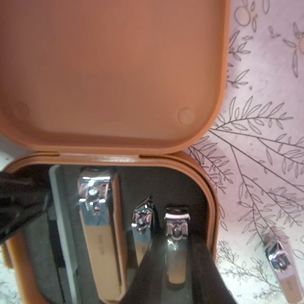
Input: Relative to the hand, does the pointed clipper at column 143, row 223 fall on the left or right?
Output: The pointed clipper at column 143, row 223? left.
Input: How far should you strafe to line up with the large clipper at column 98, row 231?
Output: From here, 4 centimetres left.
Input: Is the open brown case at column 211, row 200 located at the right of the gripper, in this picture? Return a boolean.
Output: true
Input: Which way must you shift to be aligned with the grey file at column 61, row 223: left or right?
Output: For the grey file at column 61, row 223, it's left.
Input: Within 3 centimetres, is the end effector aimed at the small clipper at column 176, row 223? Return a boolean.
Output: true
